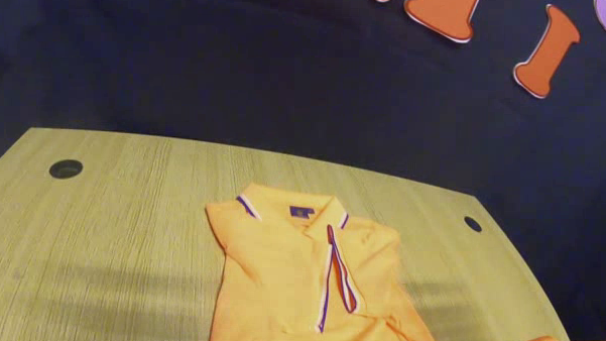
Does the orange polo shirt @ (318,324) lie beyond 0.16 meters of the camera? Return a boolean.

true

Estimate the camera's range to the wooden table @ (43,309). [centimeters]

21.0 centimeters

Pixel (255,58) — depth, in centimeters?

52.3 centimeters

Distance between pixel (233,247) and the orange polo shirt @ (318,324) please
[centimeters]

14.6 centimeters

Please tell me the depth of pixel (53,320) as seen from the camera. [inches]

8.1 inches

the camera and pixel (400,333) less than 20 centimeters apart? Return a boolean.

false

